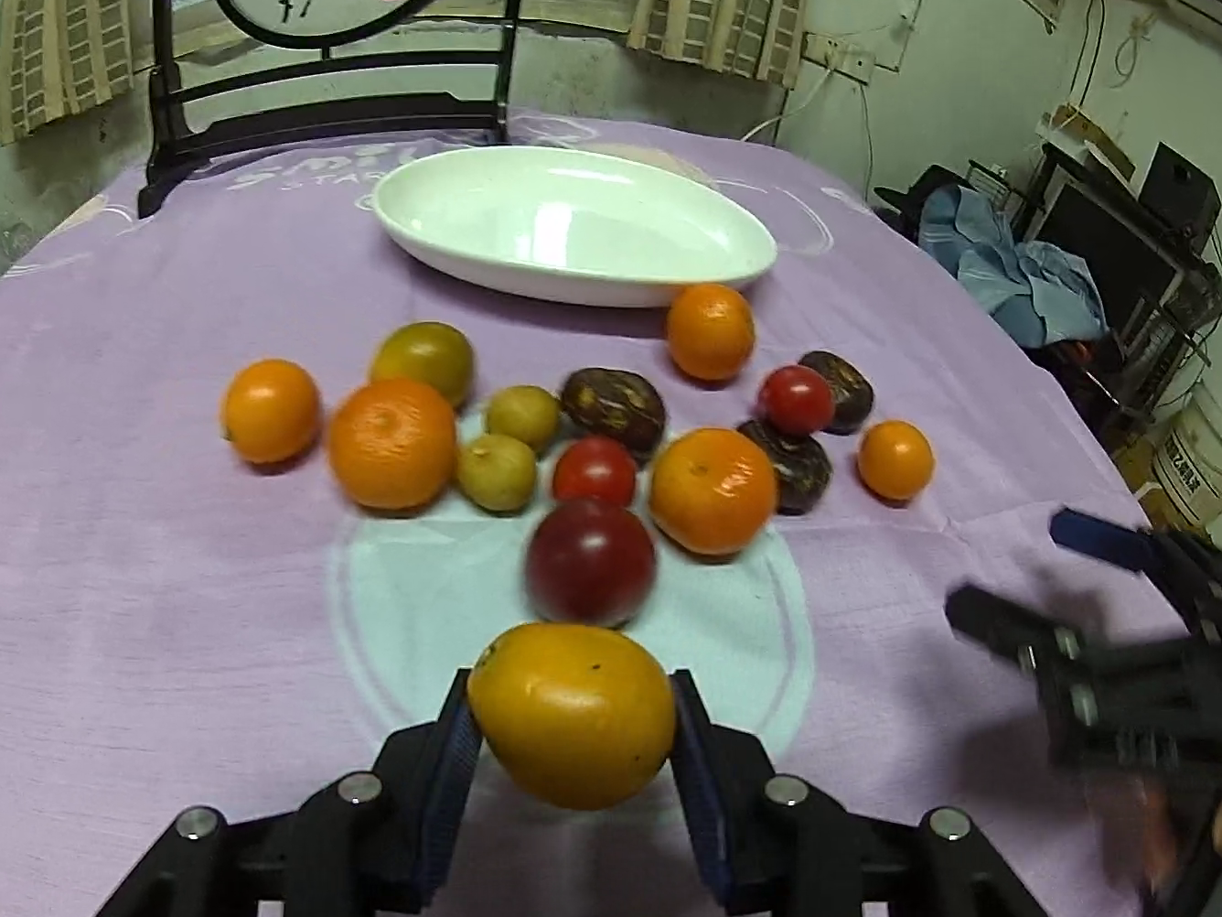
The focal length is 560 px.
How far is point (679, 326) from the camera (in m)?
0.233
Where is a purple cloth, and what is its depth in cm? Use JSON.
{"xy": [95, 630], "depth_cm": 13.6}
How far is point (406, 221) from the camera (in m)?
0.297
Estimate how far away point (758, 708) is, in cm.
15.8
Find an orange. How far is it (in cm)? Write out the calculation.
Location: (715, 490)
Endpoints: (671, 538), (752, 442)
Span in the image = sqrt((752 - 671)**2 + (538 - 442)**2) = 126 px
Physical span ~ 4.2 cm
Depth = focal length * physical span / span in the image = 560 * 4.2 / 126 = 18.7 cm
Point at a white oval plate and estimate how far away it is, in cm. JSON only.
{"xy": [558, 225], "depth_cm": 33.3}
